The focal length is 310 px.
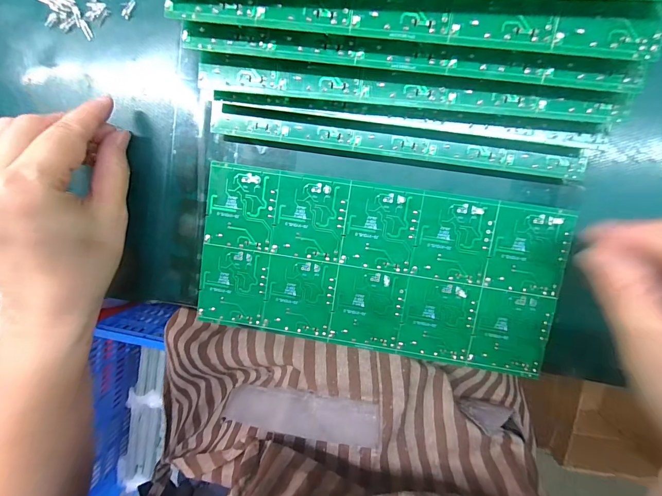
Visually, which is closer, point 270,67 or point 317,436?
point 270,67

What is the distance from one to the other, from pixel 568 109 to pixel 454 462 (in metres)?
0.25

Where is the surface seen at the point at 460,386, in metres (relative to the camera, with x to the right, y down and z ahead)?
(0.124, 0.131, 0.299)

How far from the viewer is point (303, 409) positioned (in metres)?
0.25

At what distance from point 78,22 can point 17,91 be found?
6.8cm

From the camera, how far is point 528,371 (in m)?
0.20

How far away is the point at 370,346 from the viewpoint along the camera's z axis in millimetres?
211

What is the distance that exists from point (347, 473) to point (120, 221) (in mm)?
233

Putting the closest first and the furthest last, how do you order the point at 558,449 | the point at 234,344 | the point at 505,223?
the point at 505,223
the point at 234,344
the point at 558,449

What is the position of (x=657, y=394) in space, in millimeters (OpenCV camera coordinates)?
(149, 67, 144)

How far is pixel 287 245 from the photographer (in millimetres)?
206

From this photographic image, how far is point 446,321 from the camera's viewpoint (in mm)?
204

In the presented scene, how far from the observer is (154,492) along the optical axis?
296 mm

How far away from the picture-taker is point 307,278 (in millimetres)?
208

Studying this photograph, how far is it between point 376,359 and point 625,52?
0.747 ft

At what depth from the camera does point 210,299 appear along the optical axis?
0.21 meters

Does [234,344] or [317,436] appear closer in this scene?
[317,436]

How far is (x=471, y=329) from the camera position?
0.20m

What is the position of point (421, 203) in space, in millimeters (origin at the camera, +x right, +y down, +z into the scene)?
(56, -28, 196)

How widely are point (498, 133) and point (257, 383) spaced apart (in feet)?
0.86

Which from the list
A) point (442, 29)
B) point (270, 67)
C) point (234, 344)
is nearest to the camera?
point (442, 29)

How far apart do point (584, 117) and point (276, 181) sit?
0.17 metres
